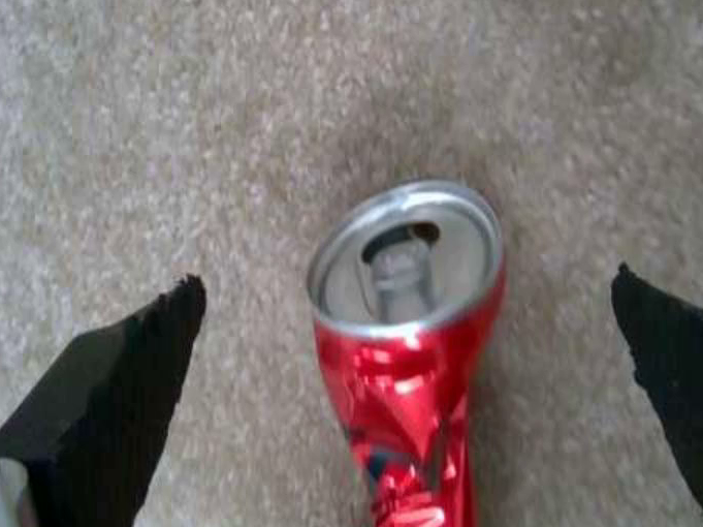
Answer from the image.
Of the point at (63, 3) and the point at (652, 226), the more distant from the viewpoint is the point at (63, 3).
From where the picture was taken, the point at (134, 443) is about 91 millimetres away.
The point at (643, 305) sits 107 millimetres from the camera.
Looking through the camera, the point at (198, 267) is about 192 millimetres away.
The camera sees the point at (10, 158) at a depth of 203 millimetres.
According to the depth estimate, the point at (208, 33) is 172 millimetres from the camera.
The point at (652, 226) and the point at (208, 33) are 149 millimetres apart.
